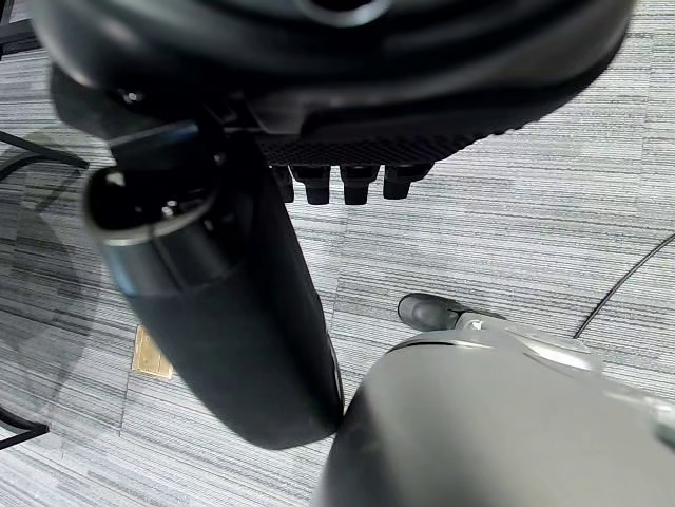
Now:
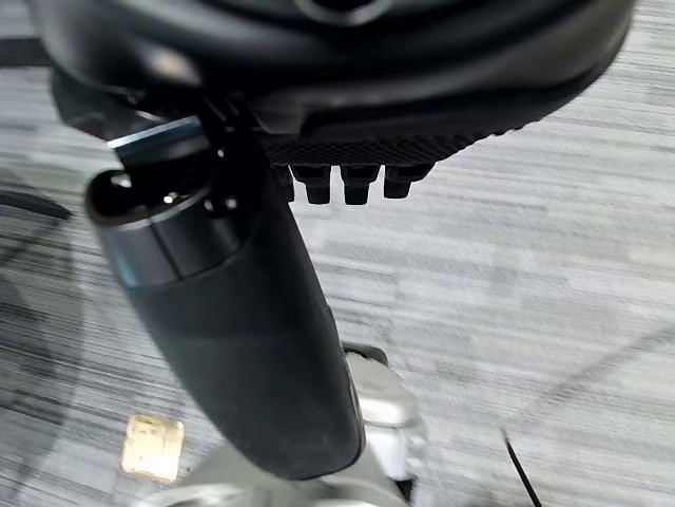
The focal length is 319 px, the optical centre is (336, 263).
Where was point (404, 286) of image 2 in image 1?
hidden
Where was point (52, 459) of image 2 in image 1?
[81, 364]
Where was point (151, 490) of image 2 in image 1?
[153, 387]
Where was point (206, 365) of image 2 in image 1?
on the gripper
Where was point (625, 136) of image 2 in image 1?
hidden
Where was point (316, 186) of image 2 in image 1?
on the gripper
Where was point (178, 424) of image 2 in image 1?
hidden
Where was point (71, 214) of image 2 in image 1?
[89, 165]
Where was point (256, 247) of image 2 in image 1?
on the gripper
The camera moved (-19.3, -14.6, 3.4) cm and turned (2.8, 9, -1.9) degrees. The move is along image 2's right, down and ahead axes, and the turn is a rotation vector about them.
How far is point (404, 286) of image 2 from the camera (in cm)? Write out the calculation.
In image 1: hidden, so can't triangulate
Estimated depth ≈ 64.3 cm
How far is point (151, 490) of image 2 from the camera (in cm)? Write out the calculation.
In image 1: (153, 387)
Lens distortion: small
Without the rotation = (153, 387) rotated by (-2.8, -9, 1.9) degrees = (69, 413)
Disparity in x = 69 − 151 = -82 px
Pixels from centre = 69 − 336 = -267 px
Depth = (focal length × move right − pixels from centre × move ahead) / disparity = (319 × (-19.3) − (-267) × 3.4) / (-82) = (-6156.7 − (-907.8)) / (-82) = -5248.9 / (-82) = 64.0 cm
